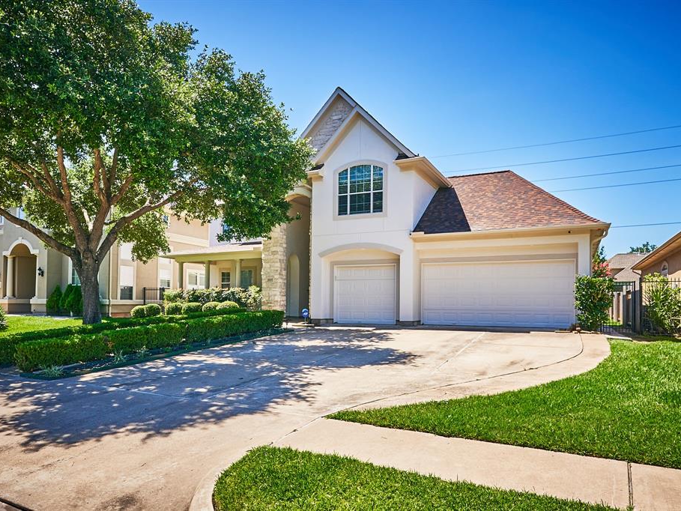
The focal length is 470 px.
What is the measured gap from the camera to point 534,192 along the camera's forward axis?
60.7 ft

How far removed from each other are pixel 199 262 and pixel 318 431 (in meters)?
23.4

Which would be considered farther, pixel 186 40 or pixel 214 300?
pixel 214 300

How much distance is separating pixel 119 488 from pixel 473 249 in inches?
601

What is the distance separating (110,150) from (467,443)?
11.9m

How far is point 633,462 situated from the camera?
452cm

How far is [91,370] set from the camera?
10086 mm

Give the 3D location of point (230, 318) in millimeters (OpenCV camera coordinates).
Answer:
(-3538, 2034, 15180)

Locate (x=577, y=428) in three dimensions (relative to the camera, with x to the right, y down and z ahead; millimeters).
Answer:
(2716, 1981, 5383)

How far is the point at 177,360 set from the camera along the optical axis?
11.4 meters

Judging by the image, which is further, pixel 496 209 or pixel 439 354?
pixel 496 209

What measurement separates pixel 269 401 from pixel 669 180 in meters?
35.1

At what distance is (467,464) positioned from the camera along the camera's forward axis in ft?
14.9

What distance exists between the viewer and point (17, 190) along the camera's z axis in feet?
53.4

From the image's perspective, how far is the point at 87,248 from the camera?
14899mm

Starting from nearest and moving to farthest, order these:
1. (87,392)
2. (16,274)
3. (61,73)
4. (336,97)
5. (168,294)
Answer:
(87,392) < (61,73) < (336,97) < (168,294) < (16,274)

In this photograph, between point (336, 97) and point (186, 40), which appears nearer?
point (186, 40)

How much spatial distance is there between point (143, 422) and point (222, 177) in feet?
25.8

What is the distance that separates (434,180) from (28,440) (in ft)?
56.2

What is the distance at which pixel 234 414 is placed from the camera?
6.64 meters

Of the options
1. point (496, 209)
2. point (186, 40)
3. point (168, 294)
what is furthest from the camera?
point (168, 294)

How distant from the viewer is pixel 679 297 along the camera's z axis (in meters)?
15.9

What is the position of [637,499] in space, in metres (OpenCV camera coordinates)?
(2.37, 1.95, 3.75)
